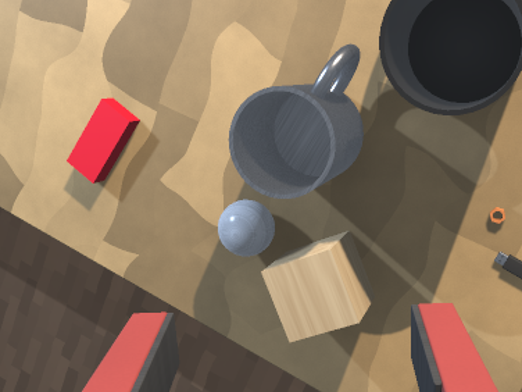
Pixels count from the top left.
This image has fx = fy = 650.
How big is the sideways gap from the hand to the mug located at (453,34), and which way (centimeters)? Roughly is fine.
10 centimeters to the right
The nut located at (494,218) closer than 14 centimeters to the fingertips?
no
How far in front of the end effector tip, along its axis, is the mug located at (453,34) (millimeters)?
296 millimeters
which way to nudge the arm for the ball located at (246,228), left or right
left
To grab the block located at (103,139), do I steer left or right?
left
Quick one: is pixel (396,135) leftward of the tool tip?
no
